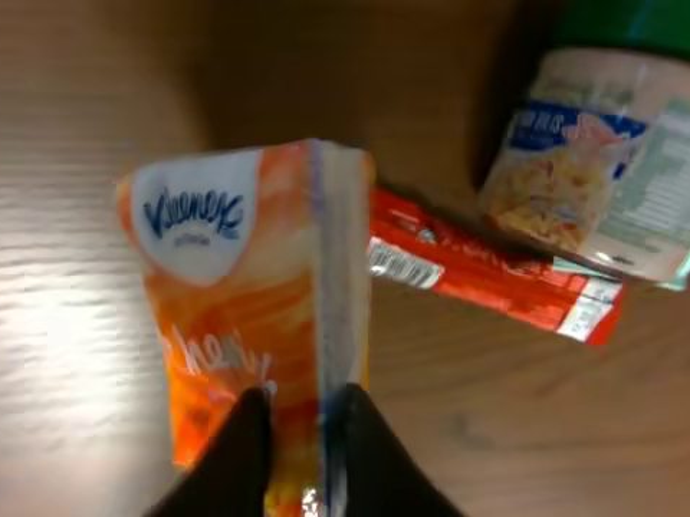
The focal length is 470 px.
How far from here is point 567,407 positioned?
11.11 inches

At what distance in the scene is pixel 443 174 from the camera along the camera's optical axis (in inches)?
7.43

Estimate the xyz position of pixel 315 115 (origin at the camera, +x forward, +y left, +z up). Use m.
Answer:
(0.160, 0.010, 0.049)

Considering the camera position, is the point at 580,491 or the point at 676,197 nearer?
the point at 676,197

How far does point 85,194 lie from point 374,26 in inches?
4.33

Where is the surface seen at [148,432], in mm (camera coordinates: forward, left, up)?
(185, 81, -72)

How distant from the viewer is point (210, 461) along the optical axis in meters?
0.066

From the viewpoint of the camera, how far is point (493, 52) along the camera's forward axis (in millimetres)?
176

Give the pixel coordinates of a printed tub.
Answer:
(618, 158)

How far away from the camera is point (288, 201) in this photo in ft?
0.269

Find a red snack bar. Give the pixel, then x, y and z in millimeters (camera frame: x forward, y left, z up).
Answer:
(489, 273), at (208, -61, -6)

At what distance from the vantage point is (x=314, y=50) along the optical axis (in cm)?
15.2

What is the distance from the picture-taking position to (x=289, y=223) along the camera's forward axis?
8.2cm

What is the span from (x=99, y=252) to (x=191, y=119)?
0.179 ft

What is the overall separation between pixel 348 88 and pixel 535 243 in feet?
0.281

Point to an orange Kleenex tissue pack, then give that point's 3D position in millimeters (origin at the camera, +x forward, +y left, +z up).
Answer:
[229, 287], at (89, 23, -6)

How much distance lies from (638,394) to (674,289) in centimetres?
7.4

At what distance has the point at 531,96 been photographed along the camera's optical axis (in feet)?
0.541

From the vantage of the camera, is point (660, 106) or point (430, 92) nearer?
point (660, 106)

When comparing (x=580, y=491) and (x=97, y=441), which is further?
(x=580, y=491)
